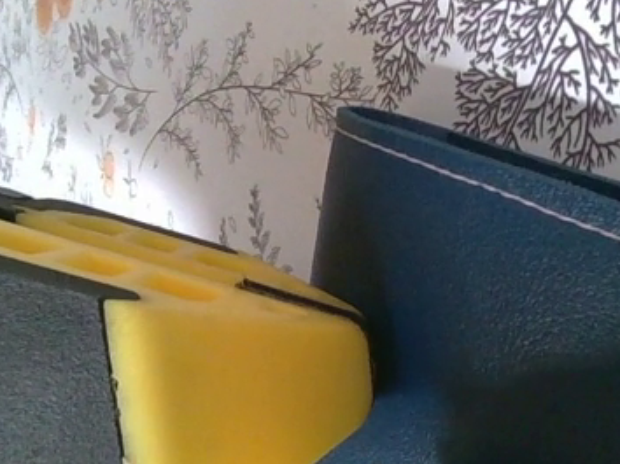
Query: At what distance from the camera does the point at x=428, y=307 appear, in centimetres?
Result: 9.9 centimetres
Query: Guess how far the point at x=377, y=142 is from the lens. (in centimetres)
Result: 10.9 centimetres
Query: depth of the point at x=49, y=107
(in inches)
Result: 13.8 inches
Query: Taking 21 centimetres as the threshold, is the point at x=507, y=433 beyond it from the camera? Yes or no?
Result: no
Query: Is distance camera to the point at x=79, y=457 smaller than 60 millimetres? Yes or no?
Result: no
